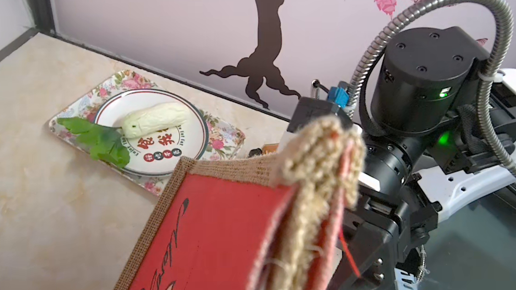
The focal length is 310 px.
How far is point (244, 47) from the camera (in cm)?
68.5
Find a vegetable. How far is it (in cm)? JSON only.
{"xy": [166, 114], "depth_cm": 54.7}
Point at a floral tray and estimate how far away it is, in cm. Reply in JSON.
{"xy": [227, 137], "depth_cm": 61.7}
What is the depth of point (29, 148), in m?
0.497
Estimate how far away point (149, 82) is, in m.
0.645
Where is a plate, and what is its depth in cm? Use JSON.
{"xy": [156, 150], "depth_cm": 54.6}
